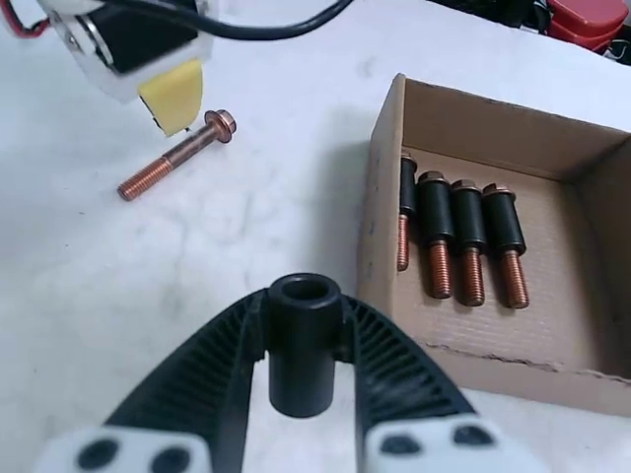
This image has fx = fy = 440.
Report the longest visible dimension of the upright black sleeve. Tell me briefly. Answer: About 4.2 centimetres, I think.
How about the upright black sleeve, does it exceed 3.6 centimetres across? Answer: nope
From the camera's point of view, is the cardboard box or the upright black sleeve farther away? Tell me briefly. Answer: Probably the cardboard box.
